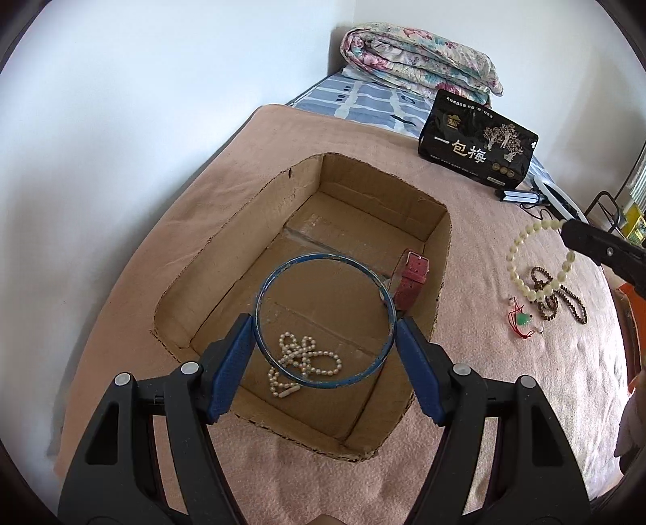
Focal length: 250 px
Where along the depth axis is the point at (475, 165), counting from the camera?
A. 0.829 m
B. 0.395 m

B

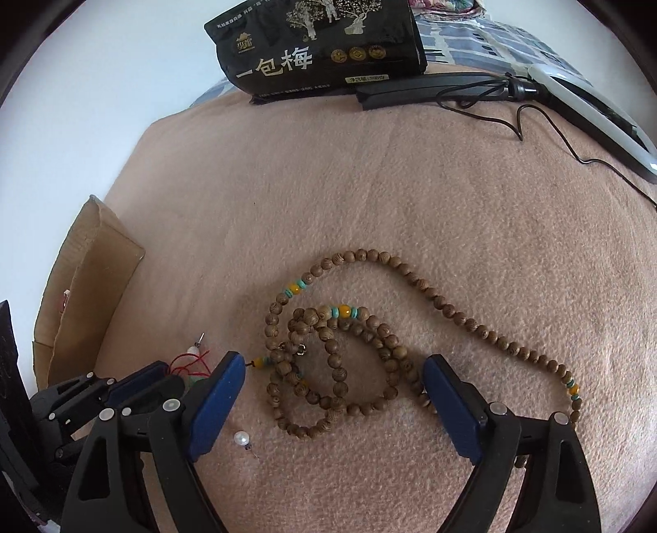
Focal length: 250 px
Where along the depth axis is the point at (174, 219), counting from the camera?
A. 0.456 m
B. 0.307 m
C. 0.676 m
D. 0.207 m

D

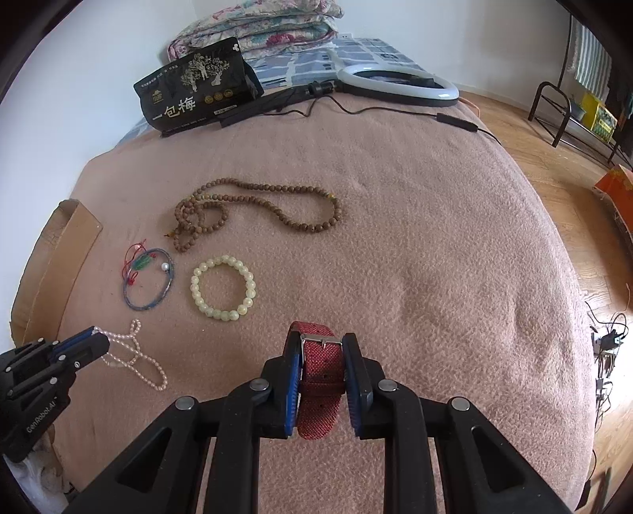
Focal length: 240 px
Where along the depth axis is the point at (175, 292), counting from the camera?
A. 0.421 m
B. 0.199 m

B

